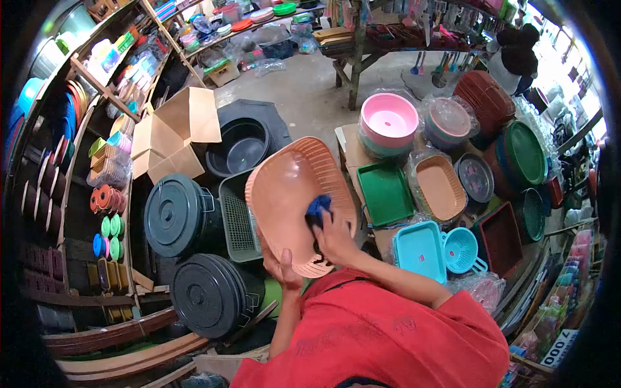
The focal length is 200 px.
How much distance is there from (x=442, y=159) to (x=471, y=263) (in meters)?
0.561

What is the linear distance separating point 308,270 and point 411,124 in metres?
0.919

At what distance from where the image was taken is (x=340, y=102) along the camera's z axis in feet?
6.461

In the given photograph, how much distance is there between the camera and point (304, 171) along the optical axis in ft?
1.693

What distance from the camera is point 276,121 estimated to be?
6.248 feet

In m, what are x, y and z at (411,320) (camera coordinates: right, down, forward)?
(0.159, 0.205, 0.231)

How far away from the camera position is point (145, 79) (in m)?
1.708

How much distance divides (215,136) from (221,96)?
1285 millimetres

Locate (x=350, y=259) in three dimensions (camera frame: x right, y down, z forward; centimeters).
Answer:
(9.6, 16.4, 43.8)

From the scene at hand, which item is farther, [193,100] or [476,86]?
[193,100]

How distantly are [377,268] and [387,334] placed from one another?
0.205 m

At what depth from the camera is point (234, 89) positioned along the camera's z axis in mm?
2308

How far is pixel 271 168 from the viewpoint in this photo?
0.439 meters

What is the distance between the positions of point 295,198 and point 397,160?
0.764 meters

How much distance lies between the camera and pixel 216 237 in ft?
3.884

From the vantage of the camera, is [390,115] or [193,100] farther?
[193,100]

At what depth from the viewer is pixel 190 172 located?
51.86 inches

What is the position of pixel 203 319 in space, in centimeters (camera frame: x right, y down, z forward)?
(-59.8, 74.1, 83.2)

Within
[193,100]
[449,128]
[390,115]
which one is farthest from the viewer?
[193,100]

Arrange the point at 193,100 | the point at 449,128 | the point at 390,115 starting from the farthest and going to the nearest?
the point at 193,100 → the point at 390,115 → the point at 449,128

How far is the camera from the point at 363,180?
1.061m

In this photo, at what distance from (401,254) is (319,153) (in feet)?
2.049
